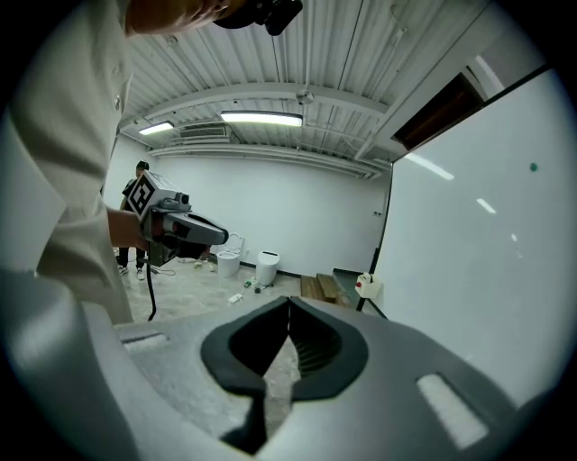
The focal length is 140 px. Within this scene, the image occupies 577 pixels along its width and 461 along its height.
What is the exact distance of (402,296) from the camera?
1.528 ft

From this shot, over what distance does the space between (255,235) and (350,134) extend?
2639 mm

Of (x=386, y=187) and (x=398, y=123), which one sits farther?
(x=386, y=187)

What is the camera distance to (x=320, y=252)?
291.5cm

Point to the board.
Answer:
(478, 242)

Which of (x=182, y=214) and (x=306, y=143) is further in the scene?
(x=306, y=143)

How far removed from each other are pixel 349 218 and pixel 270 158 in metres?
2.175

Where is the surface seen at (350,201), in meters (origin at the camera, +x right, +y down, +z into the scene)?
(1.348, -0.615, 2.840)

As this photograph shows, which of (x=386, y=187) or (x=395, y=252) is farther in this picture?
(x=386, y=187)

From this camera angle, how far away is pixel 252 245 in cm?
297.9

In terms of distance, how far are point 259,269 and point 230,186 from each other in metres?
2.011

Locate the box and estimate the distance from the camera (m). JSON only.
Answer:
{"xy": [366, 286], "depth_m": 0.643}

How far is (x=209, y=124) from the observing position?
209.1 centimetres

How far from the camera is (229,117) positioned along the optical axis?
5.044ft

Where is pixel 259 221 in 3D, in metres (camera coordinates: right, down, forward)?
(-0.671, -0.172, 2.944)

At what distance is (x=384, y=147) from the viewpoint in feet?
5.536

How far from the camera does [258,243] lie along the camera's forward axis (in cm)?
297.0

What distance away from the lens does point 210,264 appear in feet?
8.398

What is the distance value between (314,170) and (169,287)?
340.1cm
